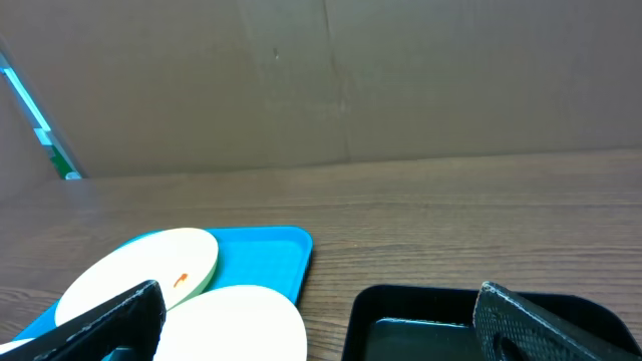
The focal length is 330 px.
### Give me the range from the camera to the brown cardboard wall at [402, 81]. I need it in centimeters.
55.1 cm

### Where along the depth axis is point [505, 284], counting from the camera in centimeters?
31.2 cm

